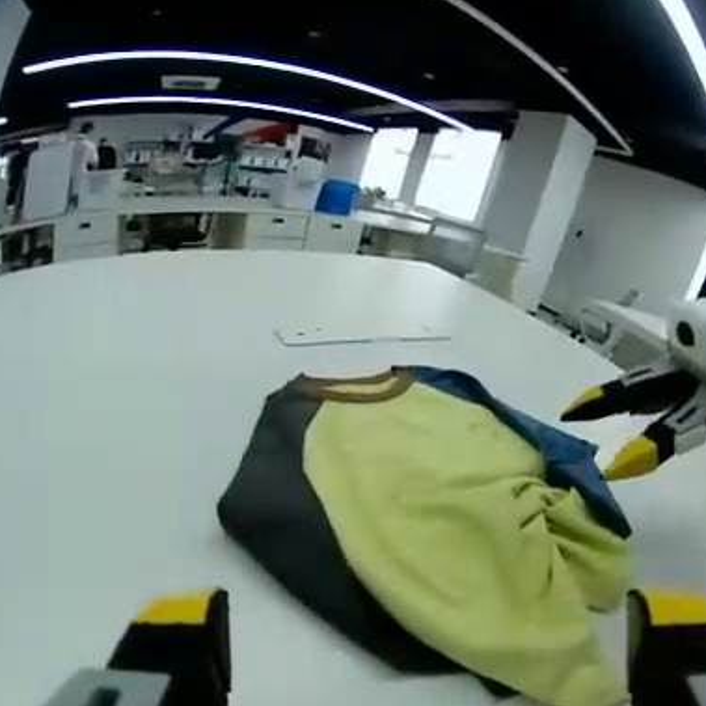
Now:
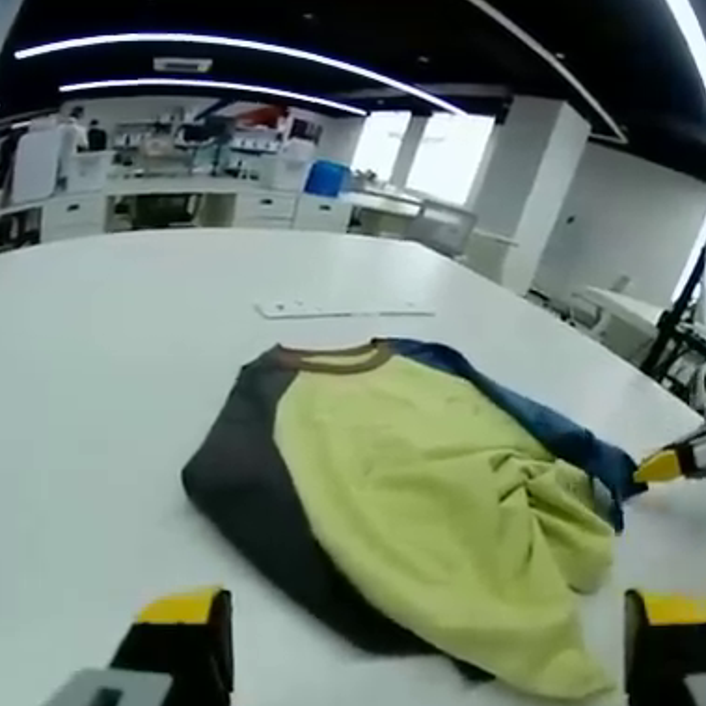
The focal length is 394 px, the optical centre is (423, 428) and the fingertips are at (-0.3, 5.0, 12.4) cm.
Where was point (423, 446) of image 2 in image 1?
[447, 474]
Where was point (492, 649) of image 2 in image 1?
[516, 667]
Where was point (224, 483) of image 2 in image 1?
[258, 514]
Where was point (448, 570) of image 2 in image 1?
[473, 594]
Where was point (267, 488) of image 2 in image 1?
[299, 519]
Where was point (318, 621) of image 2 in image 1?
[351, 642]
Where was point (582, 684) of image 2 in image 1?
[600, 697]
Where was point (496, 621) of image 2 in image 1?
[520, 641]
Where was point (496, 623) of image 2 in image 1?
[520, 643]
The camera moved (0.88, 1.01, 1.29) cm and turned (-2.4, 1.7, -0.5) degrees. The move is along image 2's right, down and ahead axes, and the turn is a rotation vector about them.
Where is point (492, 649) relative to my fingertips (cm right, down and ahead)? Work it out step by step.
In image 1: (516, 667)
Lens distortion: too large to triangulate
Depth by eye ≈ 17.6 cm
Right of the camera ≈ 3.5 cm
Down from the camera ≈ 11.3 cm
From the fingertips = (right, down, depth) - fingertips = (3.5, 11.3, 17.6) - (-0.3, 5.0, 12.4) = (3.8, 6.3, 5.2) cm
Between the fingers? no
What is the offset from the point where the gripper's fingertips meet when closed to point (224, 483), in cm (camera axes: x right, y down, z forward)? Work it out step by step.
In image 1: (258, 514)
Lens distortion: too large to triangulate
Depth by eye ≈ 21.0 cm
Right of the camera ≈ -11.8 cm
Down from the camera ≈ 3.2 cm
From the fingertips = (right, down, depth) - fingertips = (-11.8, 3.2, 21.0) - (-0.3, 5.0, 12.4) = (-11.5, -1.8, 8.6) cm
Between the fingers? no
